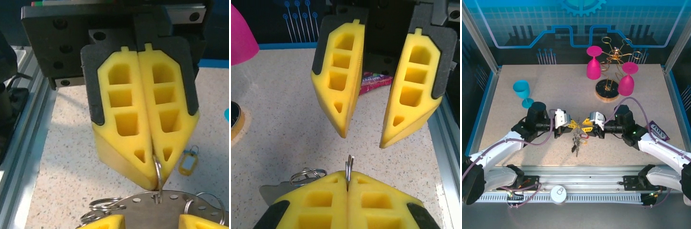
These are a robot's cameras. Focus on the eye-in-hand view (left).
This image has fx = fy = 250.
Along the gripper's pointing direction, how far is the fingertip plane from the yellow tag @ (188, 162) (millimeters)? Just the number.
271
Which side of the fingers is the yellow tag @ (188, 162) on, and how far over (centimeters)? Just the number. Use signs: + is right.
+6.2
